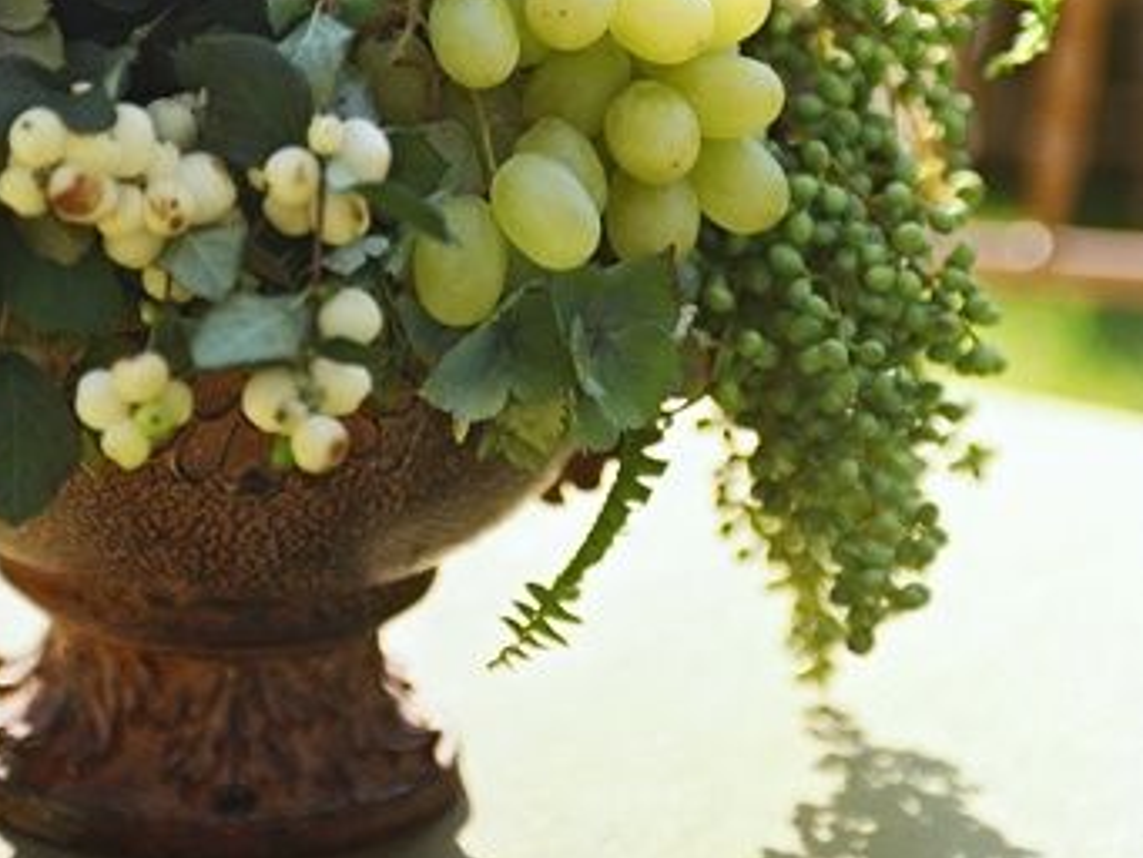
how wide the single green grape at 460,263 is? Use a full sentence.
The single green grape at 460,263 has a width of 1.8 cm.
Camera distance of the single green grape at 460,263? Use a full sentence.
The single green grape at 460,263 is at a depth of 74.5 cm.
